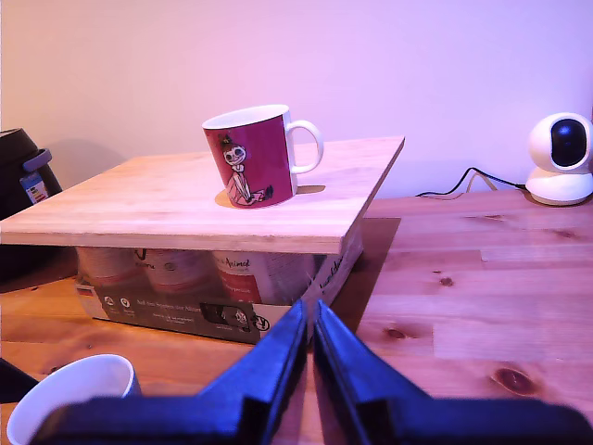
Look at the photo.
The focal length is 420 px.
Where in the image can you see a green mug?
not found
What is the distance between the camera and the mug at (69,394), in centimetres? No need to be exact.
33cm
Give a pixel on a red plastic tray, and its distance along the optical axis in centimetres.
not visible
